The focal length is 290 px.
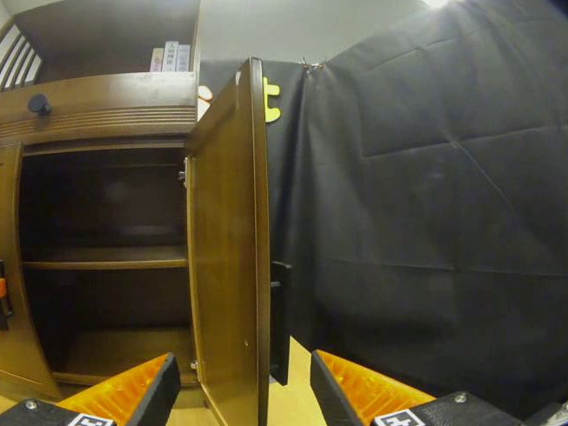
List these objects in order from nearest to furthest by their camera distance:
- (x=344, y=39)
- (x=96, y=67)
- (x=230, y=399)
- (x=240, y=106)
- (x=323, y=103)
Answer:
1. (x=240, y=106)
2. (x=230, y=399)
3. (x=96, y=67)
4. (x=323, y=103)
5. (x=344, y=39)

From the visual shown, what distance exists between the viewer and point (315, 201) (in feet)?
3.415

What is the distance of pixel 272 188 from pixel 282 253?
0.318 m

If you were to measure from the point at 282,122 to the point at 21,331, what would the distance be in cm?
124.7

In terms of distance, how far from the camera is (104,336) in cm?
57.4

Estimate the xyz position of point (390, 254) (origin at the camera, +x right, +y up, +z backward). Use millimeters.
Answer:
(306, -126, -741)

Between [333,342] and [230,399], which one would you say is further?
[333,342]

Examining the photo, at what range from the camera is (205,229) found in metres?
0.319

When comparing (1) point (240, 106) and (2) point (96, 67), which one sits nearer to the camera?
(1) point (240, 106)

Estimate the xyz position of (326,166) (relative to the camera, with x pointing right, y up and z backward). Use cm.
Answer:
(16.2, 19.6, -102.0)

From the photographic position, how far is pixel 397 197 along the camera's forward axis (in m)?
0.760

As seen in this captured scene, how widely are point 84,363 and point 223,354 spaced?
1.441 ft

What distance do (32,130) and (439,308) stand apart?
3.210 feet

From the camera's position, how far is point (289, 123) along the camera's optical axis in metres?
1.220

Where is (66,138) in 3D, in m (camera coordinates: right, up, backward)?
(-0.356, 0.152, -0.348)

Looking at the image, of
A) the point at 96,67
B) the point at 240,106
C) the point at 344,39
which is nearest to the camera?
the point at 240,106

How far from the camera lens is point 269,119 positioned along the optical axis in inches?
47.24

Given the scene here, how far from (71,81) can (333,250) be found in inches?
35.41

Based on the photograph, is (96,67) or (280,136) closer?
(96,67)

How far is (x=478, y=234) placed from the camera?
555 millimetres

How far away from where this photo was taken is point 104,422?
0.051 metres

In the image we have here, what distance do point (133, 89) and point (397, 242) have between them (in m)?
0.751

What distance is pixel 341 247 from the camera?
890 mm
